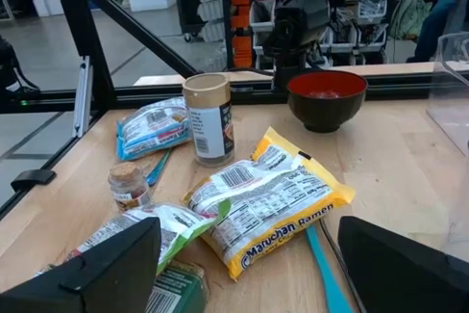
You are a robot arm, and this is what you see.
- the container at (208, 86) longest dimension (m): 0.118
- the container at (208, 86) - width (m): 0.051
